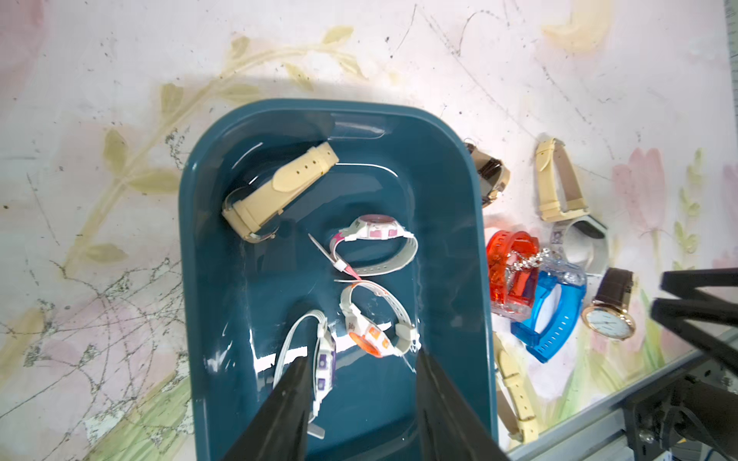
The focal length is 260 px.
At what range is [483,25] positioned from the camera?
24.9 cm

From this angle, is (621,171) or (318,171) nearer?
(318,171)

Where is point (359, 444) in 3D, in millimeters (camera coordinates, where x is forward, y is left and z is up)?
(199, 3, -159)

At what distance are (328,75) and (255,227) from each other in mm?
126

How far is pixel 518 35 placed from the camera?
0.862 ft

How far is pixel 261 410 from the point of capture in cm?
7.0

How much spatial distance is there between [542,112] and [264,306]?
1.044 ft

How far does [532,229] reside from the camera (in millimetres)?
266

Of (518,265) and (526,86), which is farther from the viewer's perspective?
(526,86)

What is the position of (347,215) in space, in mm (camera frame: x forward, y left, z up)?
(200, 13, 6)

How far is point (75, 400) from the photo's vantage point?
0.497 ft

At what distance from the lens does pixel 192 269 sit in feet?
0.376

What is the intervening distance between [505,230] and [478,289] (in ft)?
0.375

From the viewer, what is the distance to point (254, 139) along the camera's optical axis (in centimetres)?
15.0

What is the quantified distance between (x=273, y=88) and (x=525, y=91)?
0.246 m

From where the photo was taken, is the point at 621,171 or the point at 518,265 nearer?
the point at 518,265

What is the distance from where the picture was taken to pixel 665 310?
18.1cm

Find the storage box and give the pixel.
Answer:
(223, 279)
